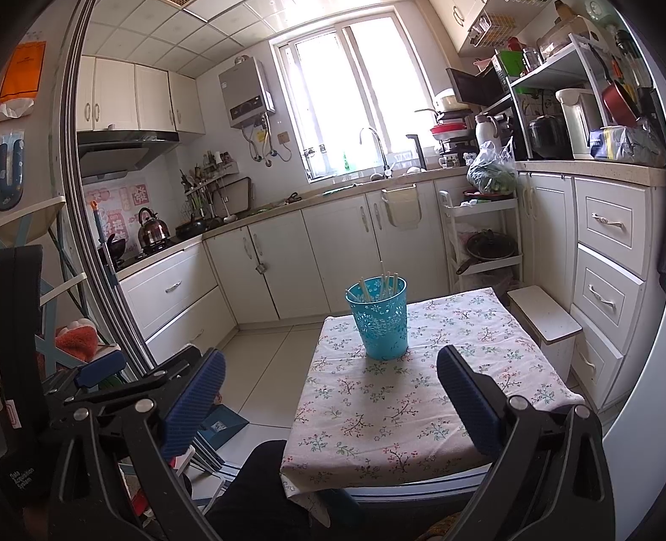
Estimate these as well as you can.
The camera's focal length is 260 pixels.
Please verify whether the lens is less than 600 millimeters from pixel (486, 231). No.
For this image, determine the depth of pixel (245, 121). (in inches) I'd estimate 65.4 inches.
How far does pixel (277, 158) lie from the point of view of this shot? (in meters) It's 1.859 meters away.
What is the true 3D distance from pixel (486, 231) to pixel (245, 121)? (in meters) approx 1.783 meters
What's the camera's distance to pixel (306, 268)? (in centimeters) About 154.3 centimeters from the camera.
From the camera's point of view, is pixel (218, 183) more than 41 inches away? Yes.
